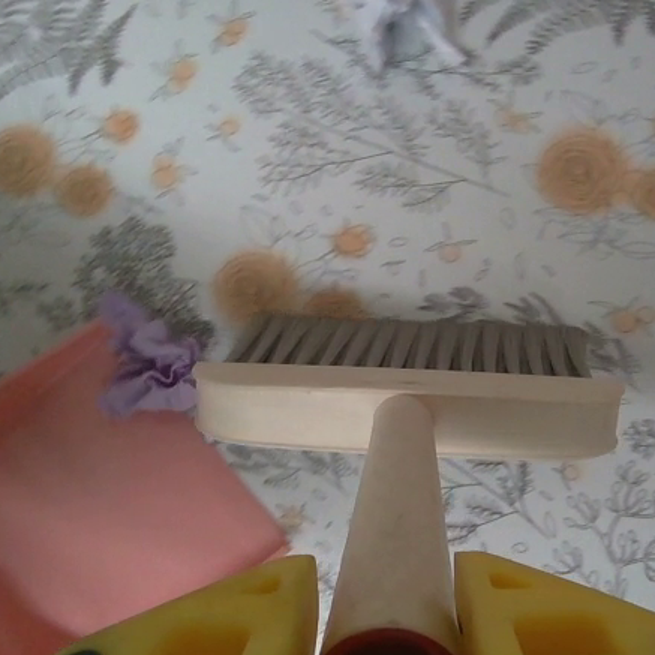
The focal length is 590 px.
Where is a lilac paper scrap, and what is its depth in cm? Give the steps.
Location: (149, 369)
Opposite edges: (148, 410), (150, 314)
Apparent size = √((150 − 148)² + (410 − 314)²) = 96 px
True size ≈ 4.8 cm
Distance = focal length × true size ÷ apparent size = 590 × 4.8 ÷ 96 = 29.5 cm
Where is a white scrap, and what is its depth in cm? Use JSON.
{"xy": [382, 21], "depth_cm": 27.7}
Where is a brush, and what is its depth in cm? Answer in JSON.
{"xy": [408, 402], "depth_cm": 19.2}
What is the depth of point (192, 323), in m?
0.288
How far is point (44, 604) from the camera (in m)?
0.270
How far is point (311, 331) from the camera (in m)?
0.258
